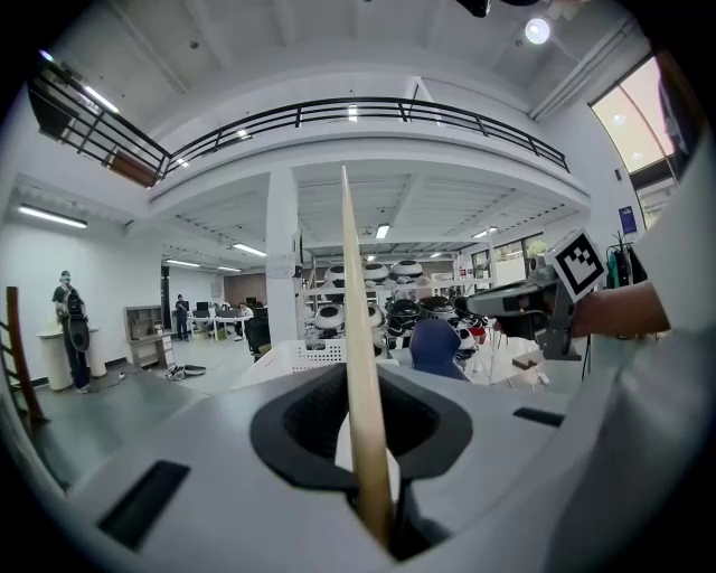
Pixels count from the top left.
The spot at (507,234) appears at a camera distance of 427.3 cm.
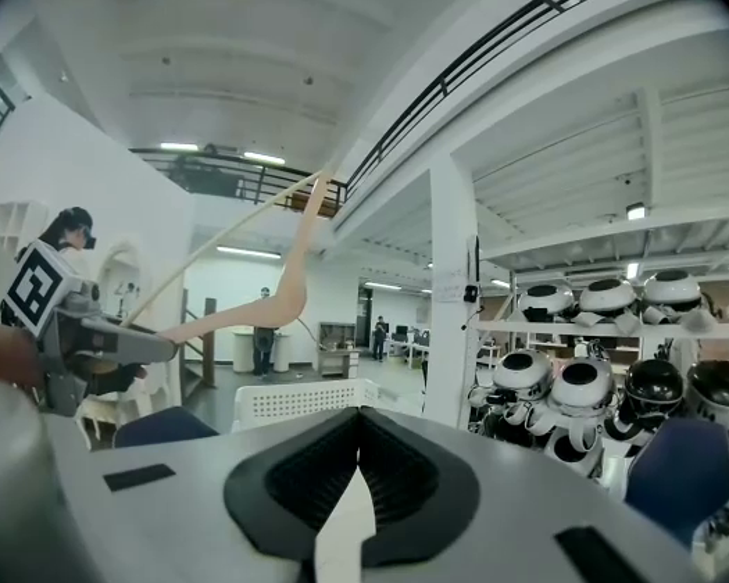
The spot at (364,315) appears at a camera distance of 524.9 cm.
